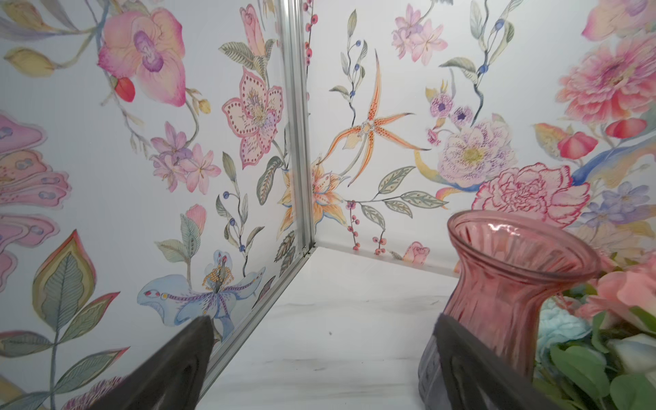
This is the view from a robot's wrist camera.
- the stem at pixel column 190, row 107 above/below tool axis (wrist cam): up 5.2 centimetres
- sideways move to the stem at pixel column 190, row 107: left 18.5 centimetres
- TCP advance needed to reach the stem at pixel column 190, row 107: 27.4 centimetres
